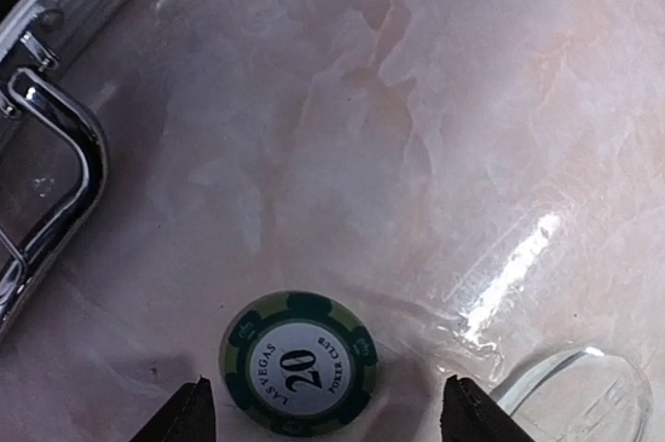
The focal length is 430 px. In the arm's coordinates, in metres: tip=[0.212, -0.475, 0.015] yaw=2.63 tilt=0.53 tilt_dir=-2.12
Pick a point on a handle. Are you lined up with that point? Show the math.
Handle: pixel (39, 99)
Where the gripper would land: (326, 389)
Error right in the picture ~ -0.067 m
Error up in the picture ~ 0.074 m
Picture right, in the arm's axes = (cos(yaw), sin(yaw)) = (cos(2.63), sin(2.63)) = (-0.872, 0.490)
Picture up, in the arm's axes = (-sin(yaw), cos(yaw)) = (-0.490, -0.872)
Move = error right * picture right + error up * picture up = -0.067 * (-0.872, 0.490) + 0.074 * (-0.490, -0.872) = (0.022, -0.097) m
New position = tip + move = (0.212, -0.475) + (0.022, -0.097) = (0.234, -0.572) m
Distance to move = sqrt(0.022**2 + (-0.097)**2) = 0.099 m
Lined up (within 0.02 m)? 0.099 >= 0.02, so no
